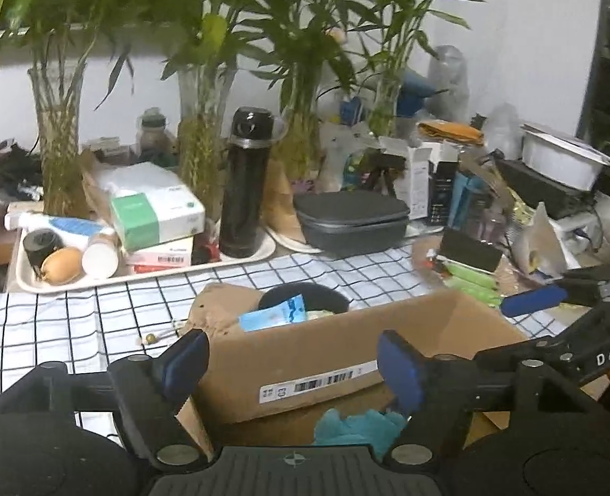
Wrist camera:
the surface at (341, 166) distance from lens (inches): 33.7
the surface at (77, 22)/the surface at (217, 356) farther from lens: surface at (77, 22)
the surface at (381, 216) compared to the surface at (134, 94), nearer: surface at (381, 216)
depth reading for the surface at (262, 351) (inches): 10.0
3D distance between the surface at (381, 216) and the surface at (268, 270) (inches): 8.6
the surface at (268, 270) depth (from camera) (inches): 24.2
